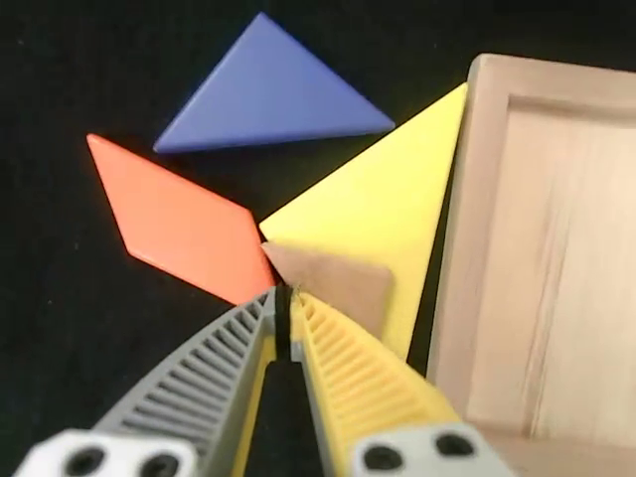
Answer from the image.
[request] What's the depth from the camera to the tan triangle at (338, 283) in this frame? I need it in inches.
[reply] 5.3 in or so.
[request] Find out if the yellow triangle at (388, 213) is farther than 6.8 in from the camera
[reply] no
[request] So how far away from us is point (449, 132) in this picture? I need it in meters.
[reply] Somewhere near 0.134 m.
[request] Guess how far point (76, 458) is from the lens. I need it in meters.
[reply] That's 0.070 m.
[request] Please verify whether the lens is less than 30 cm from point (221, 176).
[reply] yes
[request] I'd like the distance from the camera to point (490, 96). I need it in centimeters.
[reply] Looks like 13.4 cm.
